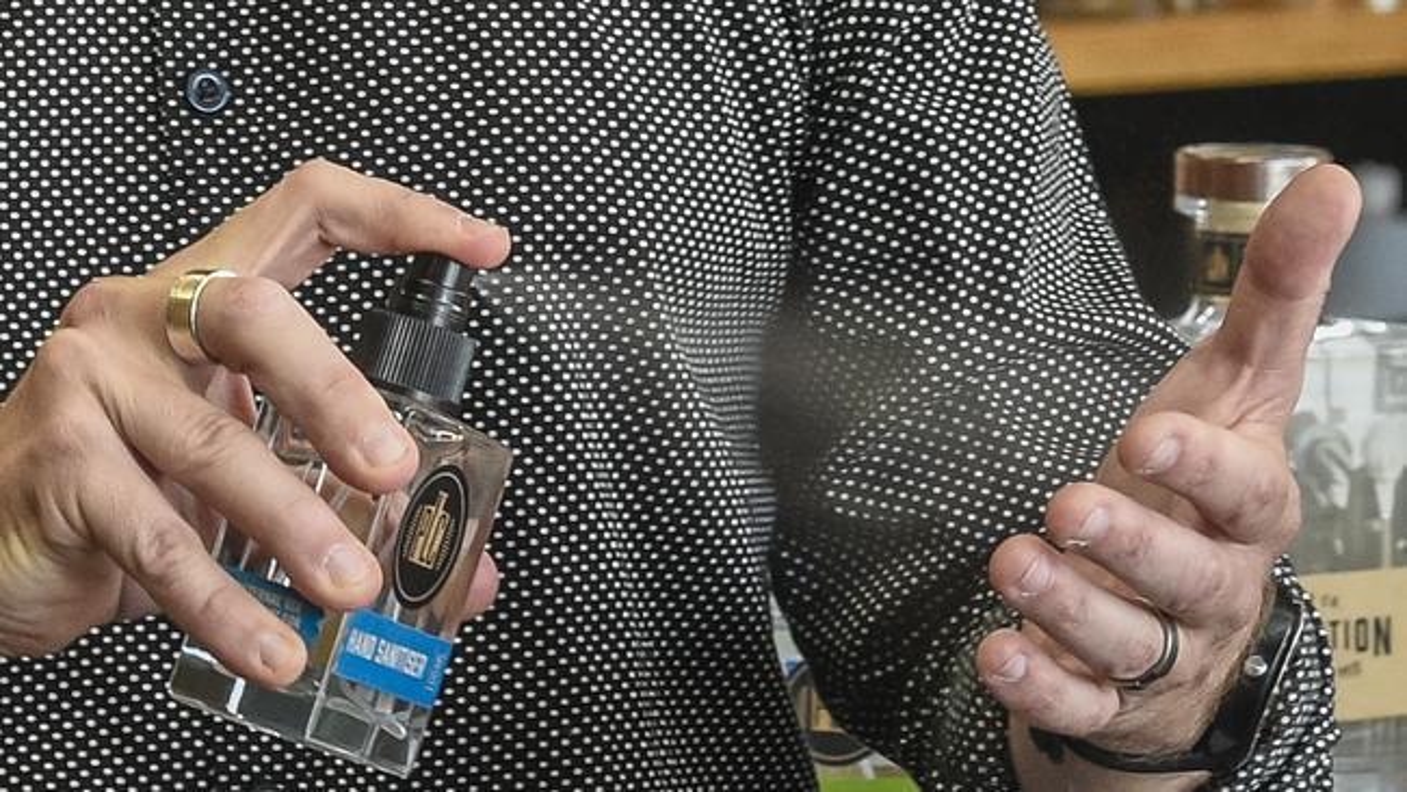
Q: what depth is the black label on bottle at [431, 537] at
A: about 936 mm
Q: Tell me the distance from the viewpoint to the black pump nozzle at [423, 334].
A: about 920 mm
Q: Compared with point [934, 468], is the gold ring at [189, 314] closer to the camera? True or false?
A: true
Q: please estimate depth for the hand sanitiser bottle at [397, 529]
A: about 932 mm
